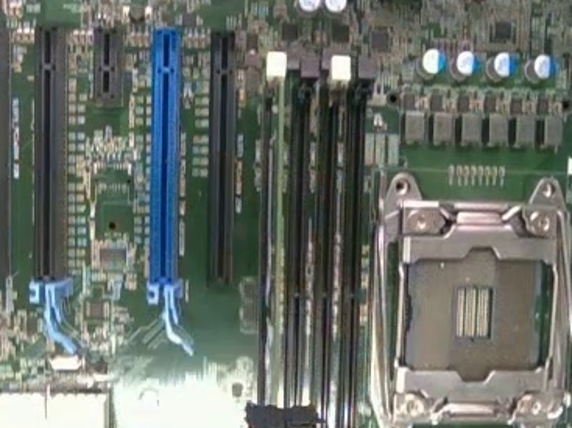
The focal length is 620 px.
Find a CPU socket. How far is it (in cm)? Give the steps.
Pixel: (473, 310)
Opposite edges: (474, 202), (477, 421)
Apparent size = sqrt((477 - 474)^2 + (421 - 202)^2) = 219 px
Physical size: about 8.4 cm
Depth = focal length * physical size / apparent size = 620 * 8.4 / 219 = 23.8 cm
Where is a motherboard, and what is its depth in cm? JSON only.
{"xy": [119, 242], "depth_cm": 22.8}
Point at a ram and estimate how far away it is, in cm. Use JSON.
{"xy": [273, 242], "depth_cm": 22.8}
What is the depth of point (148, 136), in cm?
22.6
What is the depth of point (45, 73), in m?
0.22
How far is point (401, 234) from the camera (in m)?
0.23
